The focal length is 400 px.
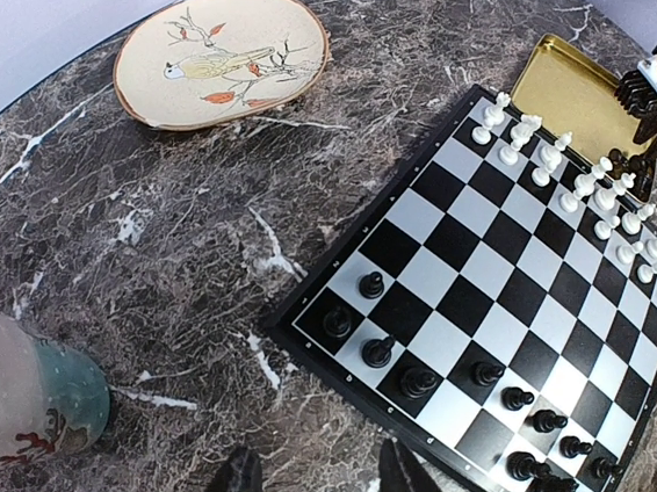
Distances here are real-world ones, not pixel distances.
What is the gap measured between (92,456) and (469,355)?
261 mm

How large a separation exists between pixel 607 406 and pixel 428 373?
0.15 m

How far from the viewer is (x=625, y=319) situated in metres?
0.25

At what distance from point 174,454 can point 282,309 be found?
0.12 m

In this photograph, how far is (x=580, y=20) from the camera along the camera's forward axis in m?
0.43

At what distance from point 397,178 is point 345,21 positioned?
210mm

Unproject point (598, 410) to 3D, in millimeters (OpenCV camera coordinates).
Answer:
(193, 115, 222)

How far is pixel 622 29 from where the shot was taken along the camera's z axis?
440 millimetres

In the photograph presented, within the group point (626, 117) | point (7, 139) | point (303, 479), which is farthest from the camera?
point (626, 117)

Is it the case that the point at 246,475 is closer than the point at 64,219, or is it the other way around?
the point at 246,475

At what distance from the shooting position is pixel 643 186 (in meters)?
0.30

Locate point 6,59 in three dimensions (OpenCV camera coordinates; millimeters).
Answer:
(-352, -208, 304)

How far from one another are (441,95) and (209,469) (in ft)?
1.16

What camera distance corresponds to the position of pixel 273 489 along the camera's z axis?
0.21 metres

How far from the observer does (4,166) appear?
0.960 ft

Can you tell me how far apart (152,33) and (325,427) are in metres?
0.39

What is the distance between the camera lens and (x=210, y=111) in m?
0.30

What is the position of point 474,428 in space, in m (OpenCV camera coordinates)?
(0.091, 0.112, 0.218)

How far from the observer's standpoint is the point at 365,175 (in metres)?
0.30

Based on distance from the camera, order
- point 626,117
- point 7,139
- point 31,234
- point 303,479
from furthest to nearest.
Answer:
point 626,117
point 7,139
point 31,234
point 303,479

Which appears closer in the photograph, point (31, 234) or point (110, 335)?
point (110, 335)

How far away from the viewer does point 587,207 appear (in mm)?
284
